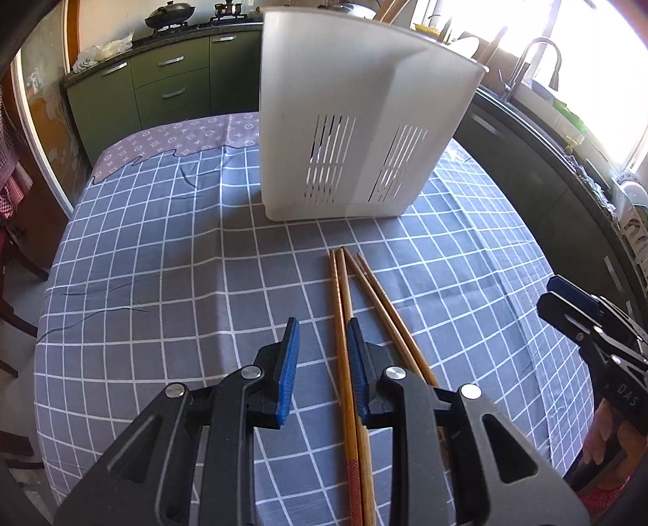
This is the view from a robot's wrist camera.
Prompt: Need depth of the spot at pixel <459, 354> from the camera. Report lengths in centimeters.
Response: Somewhere near 16.1 cm.

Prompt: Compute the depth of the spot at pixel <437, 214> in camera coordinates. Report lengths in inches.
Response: Depth: 9.5 in.

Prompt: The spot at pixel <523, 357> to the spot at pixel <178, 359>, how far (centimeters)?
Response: It comes to 28.2 cm.

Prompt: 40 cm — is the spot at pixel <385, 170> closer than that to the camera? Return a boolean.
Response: True

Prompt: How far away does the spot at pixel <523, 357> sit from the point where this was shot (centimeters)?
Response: Maybe 16.4 cm.

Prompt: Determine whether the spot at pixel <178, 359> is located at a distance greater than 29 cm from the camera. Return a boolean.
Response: False

